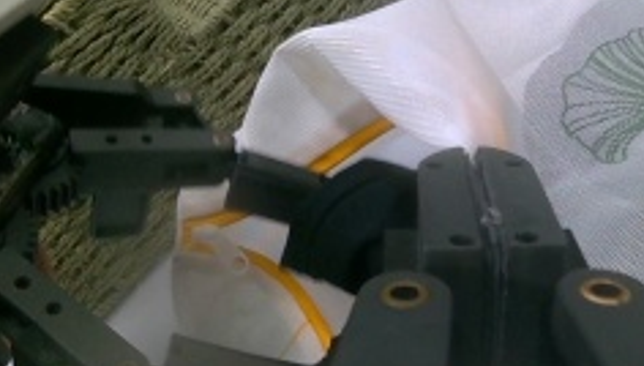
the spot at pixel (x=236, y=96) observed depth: 318 millimetres
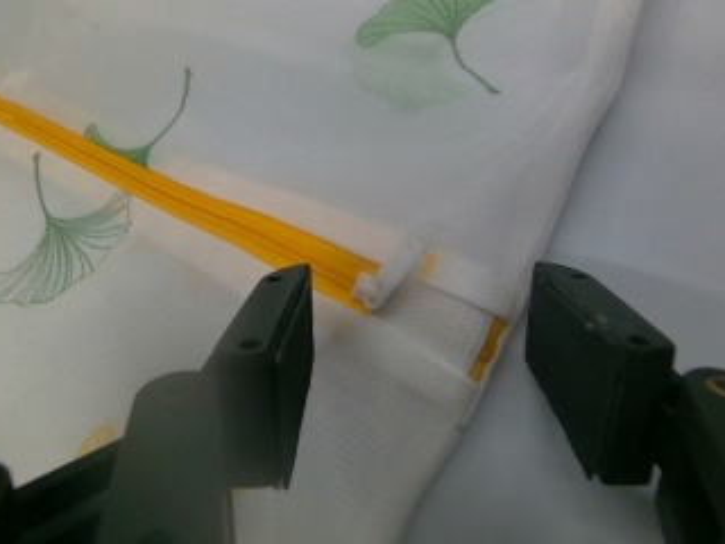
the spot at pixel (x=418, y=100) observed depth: 141 millimetres
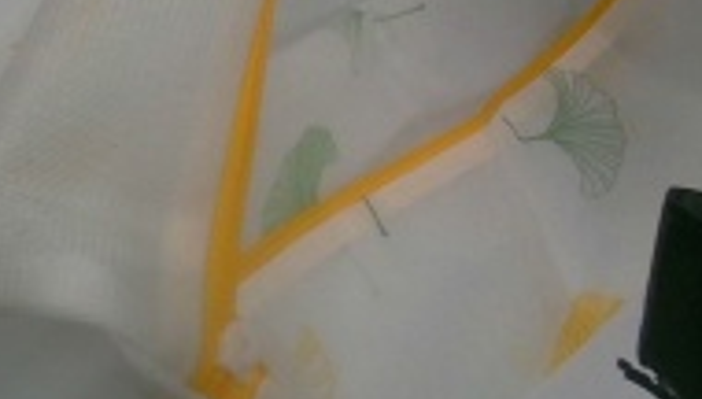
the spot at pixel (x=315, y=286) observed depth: 247 millimetres
